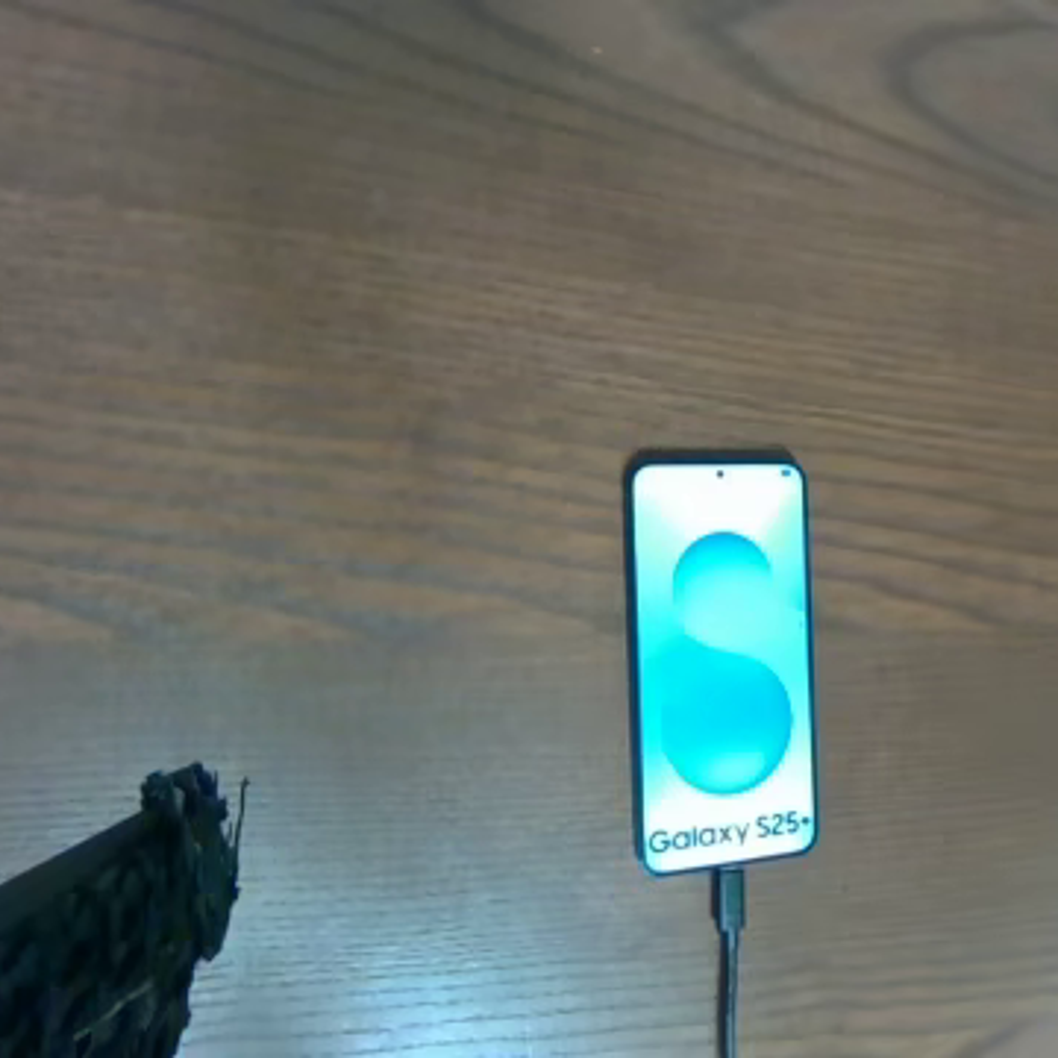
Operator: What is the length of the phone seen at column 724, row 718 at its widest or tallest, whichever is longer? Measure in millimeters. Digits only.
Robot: 159
